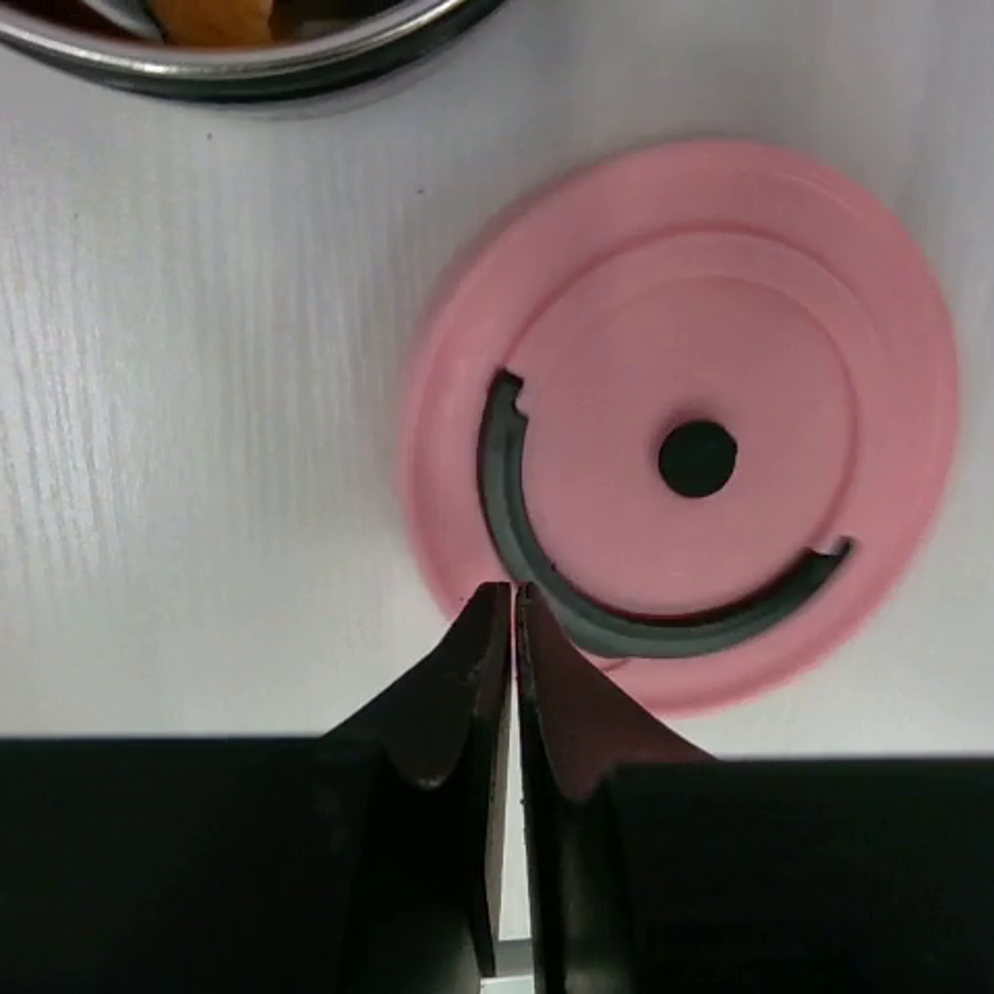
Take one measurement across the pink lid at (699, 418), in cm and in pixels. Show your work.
Real span ≈ 12.6 cm
Edge pixels: (442, 298), (927, 526)
Span in the image = √((927 - 442)² + (526 - 298)²) = 536 px
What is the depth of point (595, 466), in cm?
15.9
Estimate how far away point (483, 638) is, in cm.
11.3
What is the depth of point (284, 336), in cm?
16.8
